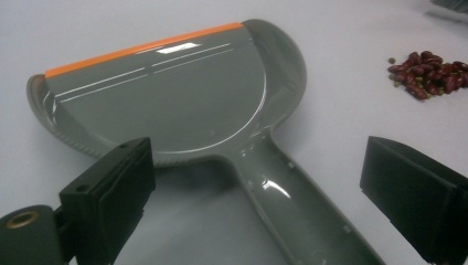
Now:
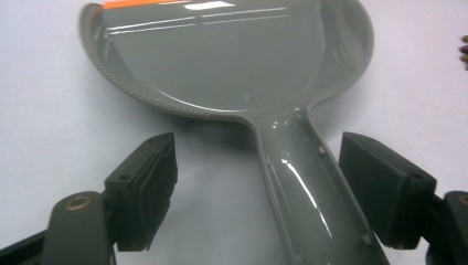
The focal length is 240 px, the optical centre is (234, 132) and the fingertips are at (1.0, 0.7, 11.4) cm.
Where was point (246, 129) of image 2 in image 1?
[219, 166]
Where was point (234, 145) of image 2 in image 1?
[208, 185]
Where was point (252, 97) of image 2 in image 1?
[216, 131]
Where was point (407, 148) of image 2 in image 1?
[353, 160]
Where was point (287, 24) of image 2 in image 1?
[229, 59]
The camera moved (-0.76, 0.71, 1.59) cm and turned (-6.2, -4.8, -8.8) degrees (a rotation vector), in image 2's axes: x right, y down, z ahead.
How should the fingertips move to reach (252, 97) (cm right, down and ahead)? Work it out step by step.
In image 1: (216, 131)
Lens distortion: small
Corrected for the turn = (216, 131) rotated by (6.2, 4.8, 8.8) degrees = (238, 104)
Disparity in x = 238 − 252 = -14 px
Pixels from centre = 238 − 234 = 4 px
Depth = (focal length × move right − pixels from centre × move ahead) ÷ disparity = (240 × (-0.76) − 4 × 1.59) ÷ (-14) = (-182.4 − 6.36) ÷ (-14) = -188.76 ÷ (-14) = 13.5 cm
Right of the camera = (x − centre x) × depth ÷ focal length = (252 − 234) × 13.5 ÷ 240 = 1.0 cm
Down from the camera = (y − centre y) × depth ÷ focal length = (97 − 132) × 13.5 ÷ 240 = -2.0 cm
Offset = (right, down, depth) − fingertips = (1.0, -2.0, 13.5) − (1.0, 0.7, 11.4) = (0.0, -2.7, 2.1) cm
If I closed now, would that point be between the fingertips? no
